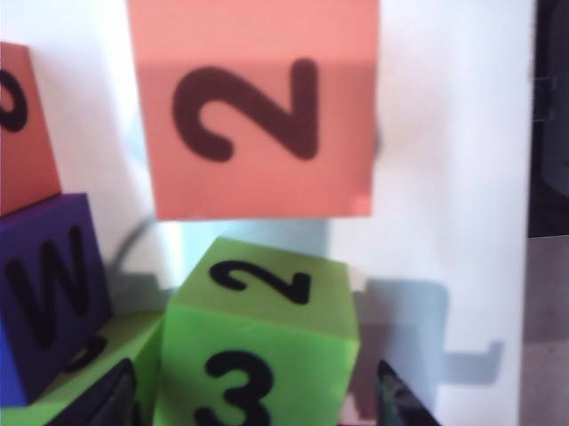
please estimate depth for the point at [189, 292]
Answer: approximately 4.2 in
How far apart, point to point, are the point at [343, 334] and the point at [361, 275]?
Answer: approximately 1.9 in
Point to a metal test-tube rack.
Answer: metal test-tube rack not found
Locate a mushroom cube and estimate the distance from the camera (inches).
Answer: no mushroom cube in this image
